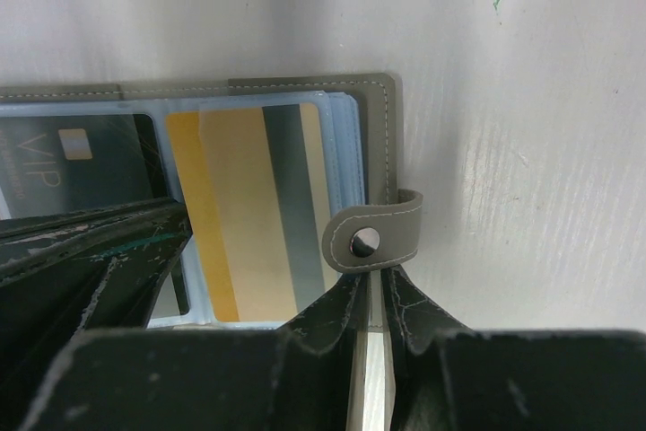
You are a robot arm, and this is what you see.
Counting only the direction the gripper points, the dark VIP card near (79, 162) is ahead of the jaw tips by 18 mm.
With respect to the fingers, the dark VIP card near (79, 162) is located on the left.
